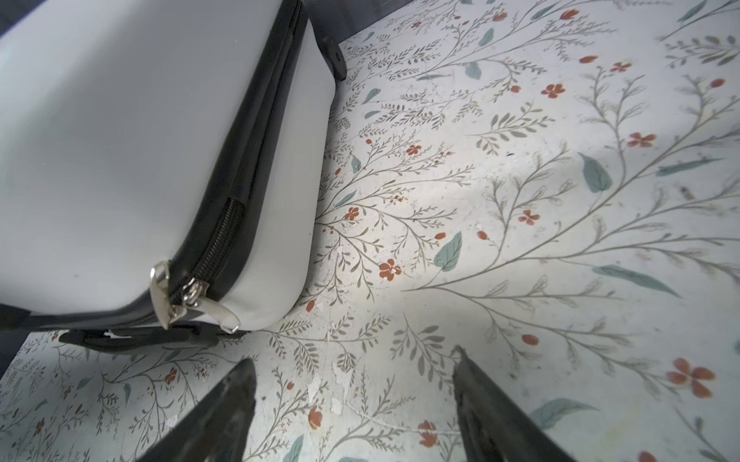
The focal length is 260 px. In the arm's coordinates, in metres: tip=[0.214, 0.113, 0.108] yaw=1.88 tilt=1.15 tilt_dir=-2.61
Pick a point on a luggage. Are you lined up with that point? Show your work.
Luggage: at (168, 101)
Spot straight below the gripper: (422, 395)
Gap right in the image ≈ -0.081 m
Gap up in the image ≈ 0.125 m
Image right, in the arm's axes = (cos(yaw), sin(yaw)) = (cos(1.88), sin(1.88)) = (-0.304, 0.953)
Image up, in the arm's axes = (-sin(yaw), cos(yaw)) = (-0.953, -0.304)
Move = gap right · image right + gap up · image up = -0.081 · (-0.304, 0.953) + 0.125 · (-0.953, -0.304) = (-0.095, -0.115) m
Goal = tip + move = (0.214, 0.113) + (-0.095, -0.115) = (0.119, -0.002) m
Length of the move = √((-0.095)² + (-0.115)²) = 0.149 m
Lined up (within 0.02 m)? 0.149 ≥ 0.02, so no
